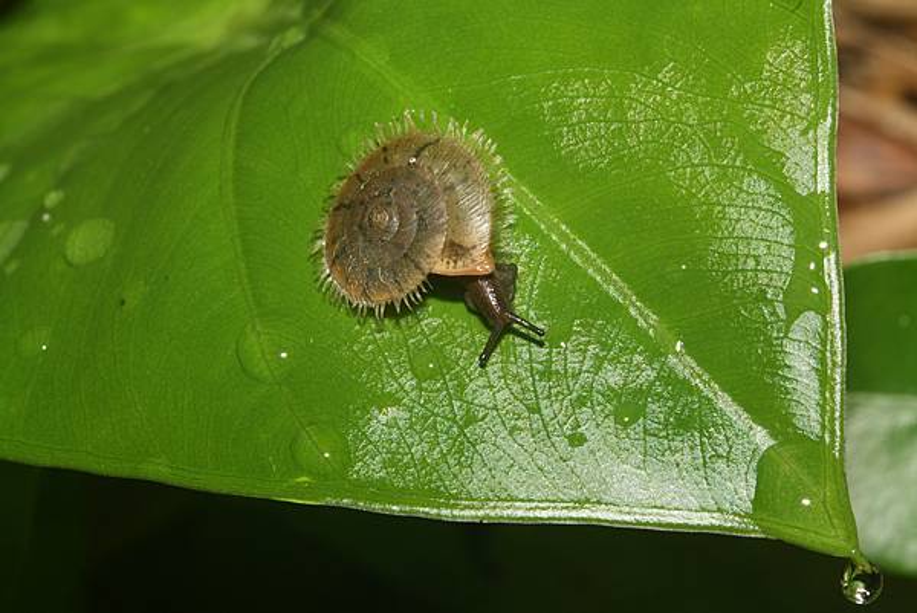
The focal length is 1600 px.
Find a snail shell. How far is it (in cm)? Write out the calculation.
Position in the image: (413, 214)
Endpoints: (338, 295), (485, 136)
Size in the image = √((485 − 338)² + (295 − 136)²) = 217 px
Physical size ≈ 1.5 cm
Depth = focal length × physical size ÷ size in the image = 1600 × 1.5 ÷ 217 = 11.1 cm
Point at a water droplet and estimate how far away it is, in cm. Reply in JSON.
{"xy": [265, 353], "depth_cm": 10.8}
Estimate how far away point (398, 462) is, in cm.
10.4
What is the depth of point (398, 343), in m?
0.109
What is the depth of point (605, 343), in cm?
10.3
